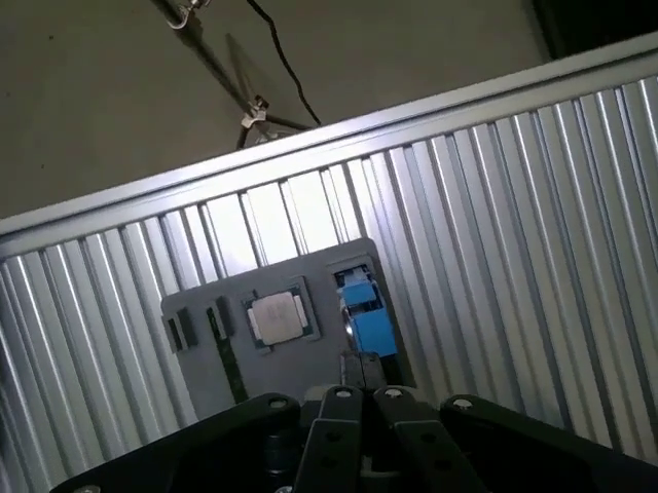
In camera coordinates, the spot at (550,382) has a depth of 38.3 cm.
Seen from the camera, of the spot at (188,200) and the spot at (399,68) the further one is the spot at (399,68).
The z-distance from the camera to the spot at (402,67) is 114.4 cm.
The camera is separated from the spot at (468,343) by 38.2 cm.
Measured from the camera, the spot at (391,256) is 37.9 cm away.
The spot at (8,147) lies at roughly 117.5 cm from the camera.
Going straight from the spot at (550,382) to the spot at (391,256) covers 19.4 cm.
